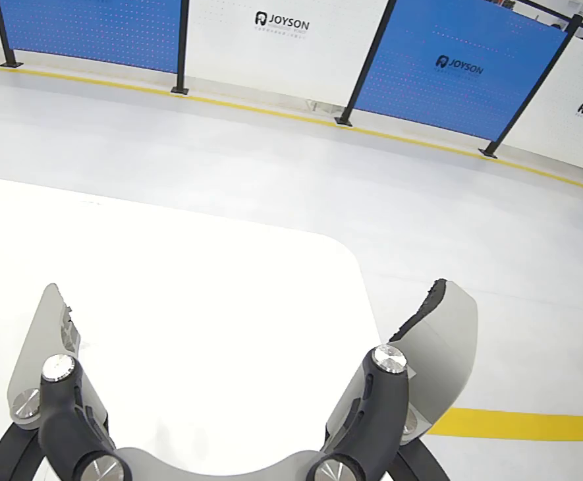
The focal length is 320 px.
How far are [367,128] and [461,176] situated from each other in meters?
0.890

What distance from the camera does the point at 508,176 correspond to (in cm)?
298.1

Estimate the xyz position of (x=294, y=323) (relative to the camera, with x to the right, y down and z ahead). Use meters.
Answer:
(-0.001, 0.088, 0.333)

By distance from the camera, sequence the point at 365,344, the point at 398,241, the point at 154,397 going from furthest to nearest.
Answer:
the point at 398,241
the point at 365,344
the point at 154,397

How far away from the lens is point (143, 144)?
1.864 meters

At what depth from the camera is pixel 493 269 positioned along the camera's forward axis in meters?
1.850

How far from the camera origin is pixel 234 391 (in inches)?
10.29

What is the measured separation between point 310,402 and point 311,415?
0.012m

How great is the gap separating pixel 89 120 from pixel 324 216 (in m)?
1.645

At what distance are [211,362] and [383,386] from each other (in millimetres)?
232

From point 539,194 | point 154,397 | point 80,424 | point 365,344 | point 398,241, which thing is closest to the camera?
point 80,424

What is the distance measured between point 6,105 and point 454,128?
140.41 inches

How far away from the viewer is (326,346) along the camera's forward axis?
32.2 cm

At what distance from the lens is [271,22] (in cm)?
239.0

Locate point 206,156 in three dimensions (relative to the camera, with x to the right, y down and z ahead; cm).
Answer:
(-54.9, -52.4, 194.1)

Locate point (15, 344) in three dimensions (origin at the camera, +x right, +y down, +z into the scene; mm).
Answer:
(-242, 91, 230)

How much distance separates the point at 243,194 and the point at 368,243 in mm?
716

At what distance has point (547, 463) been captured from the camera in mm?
1201

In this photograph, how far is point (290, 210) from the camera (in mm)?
1745

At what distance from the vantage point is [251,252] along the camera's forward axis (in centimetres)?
39.5

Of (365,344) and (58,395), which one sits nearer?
(58,395)
